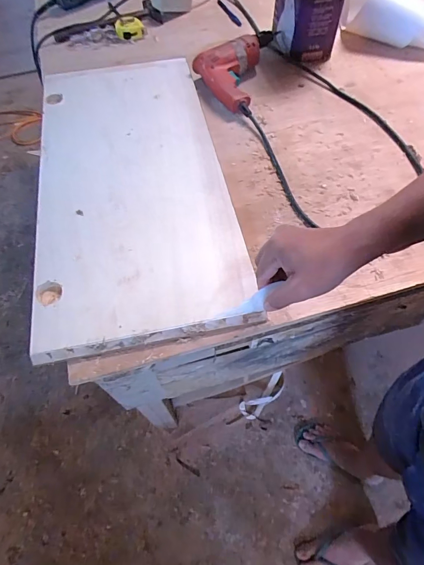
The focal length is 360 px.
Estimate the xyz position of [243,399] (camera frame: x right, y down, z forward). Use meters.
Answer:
(0.106, 0.399, 1.226)

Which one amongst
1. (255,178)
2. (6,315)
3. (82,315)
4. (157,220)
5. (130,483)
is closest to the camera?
(82,315)

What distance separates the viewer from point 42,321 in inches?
19.49

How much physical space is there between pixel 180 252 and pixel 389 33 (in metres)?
0.81

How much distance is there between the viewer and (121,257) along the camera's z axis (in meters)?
0.55

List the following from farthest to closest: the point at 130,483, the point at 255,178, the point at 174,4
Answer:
1. the point at 130,483
2. the point at 174,4
3. the point at 255,178

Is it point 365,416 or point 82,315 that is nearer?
point 82,315

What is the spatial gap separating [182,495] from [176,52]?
4.141 feet

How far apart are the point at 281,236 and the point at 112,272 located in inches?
10.48

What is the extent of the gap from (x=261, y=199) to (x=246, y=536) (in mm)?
991

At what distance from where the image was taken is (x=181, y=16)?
3.235 ft

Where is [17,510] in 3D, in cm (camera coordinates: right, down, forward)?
(-60.2, 70.4, 111.2)

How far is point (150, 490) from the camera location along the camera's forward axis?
1.12 m

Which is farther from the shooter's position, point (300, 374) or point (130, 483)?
point (300, 374)

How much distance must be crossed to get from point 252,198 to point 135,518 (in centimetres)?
101.8

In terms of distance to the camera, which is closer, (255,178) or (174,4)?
(255,178)

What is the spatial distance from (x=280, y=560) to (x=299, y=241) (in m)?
1.06

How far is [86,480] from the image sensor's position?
114.2 cm

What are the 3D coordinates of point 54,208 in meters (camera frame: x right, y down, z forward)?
(-0.264, -0.125, 0.606)

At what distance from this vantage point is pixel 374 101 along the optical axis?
776 millimetres

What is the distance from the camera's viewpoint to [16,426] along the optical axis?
1227 millimetres

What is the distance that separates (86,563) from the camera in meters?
1.04

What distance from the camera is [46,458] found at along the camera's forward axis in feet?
3.84
